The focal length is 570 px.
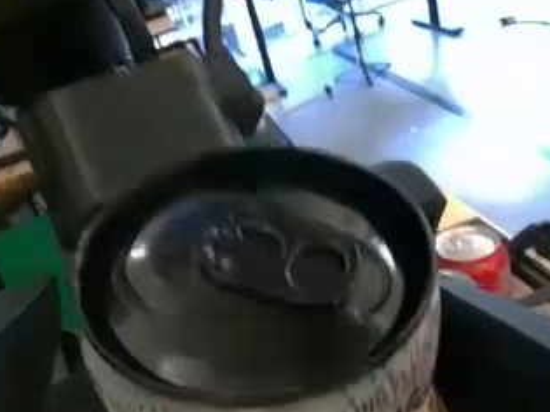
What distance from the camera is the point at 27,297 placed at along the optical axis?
0.087 metres

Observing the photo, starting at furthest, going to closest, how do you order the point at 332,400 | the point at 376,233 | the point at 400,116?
the point at 400,116
the point at 376,233
the point at 332,400

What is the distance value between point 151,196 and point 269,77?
14.914 feet

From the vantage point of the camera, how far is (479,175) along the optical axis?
2551 millimetres

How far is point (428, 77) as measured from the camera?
12.127 feet

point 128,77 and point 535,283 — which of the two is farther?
point 535,283

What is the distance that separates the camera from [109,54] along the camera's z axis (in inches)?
7.33

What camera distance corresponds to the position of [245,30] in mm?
4334

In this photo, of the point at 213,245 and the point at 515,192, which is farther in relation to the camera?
the point at 515,192

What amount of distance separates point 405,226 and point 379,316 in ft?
0.052

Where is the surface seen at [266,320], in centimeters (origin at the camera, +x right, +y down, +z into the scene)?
(-0.2, 1.7, 8.4)

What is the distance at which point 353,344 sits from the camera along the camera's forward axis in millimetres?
82

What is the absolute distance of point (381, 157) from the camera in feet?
9.572

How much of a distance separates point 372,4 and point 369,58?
1.527 ft

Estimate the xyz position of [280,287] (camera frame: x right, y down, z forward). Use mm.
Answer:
(0, 12, 86)

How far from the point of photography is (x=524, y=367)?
0.083m

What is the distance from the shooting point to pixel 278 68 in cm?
467.6

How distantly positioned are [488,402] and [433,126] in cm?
312.5

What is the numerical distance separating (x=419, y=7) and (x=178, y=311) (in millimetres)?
4827

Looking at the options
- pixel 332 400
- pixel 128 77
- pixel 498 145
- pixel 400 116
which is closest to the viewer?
pixel 332 400

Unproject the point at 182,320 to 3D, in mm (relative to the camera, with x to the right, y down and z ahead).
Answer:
(-14, 17, 84)

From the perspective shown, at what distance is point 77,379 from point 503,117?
10.054ft
